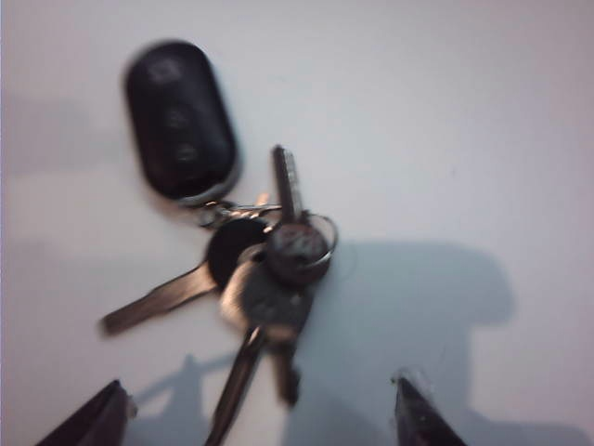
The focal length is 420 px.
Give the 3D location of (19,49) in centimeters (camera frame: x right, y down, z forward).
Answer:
(-12.7, -7.7, 18.9)

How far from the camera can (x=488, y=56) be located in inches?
6.57

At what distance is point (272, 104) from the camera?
0.168 meters

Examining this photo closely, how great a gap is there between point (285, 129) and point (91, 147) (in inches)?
3.06

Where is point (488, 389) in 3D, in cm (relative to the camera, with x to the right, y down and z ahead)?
(5.7, 5.1, 12.9)

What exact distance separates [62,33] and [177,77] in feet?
0.250

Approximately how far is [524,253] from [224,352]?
0.105 metres

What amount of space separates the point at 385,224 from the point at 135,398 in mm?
100

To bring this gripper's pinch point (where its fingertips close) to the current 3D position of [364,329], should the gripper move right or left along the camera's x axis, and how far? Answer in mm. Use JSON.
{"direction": "right", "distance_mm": 29}

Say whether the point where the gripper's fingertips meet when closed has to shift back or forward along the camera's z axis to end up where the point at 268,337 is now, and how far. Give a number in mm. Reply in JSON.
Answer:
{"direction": "forward", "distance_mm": 36}

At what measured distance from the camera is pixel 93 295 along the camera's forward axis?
0.148 meters

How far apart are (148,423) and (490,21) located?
0.195 metres

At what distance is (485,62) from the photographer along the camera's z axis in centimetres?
16.6

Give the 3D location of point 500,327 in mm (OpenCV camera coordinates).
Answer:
(63, 33, 134)

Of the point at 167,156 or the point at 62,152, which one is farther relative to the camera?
the point at 62,152

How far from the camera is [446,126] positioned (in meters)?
0.159

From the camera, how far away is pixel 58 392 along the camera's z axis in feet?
0.453

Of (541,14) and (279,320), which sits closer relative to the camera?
(279,320)

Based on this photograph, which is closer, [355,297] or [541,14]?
[355,297]

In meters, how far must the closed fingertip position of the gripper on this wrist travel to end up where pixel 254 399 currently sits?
0.042

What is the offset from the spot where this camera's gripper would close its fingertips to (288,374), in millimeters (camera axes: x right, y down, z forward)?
(5, 11, 36)

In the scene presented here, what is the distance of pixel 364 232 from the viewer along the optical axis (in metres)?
0.148

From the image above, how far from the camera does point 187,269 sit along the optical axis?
14.9cm

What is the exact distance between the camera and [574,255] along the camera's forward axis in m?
0.140

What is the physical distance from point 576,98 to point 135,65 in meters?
0.166
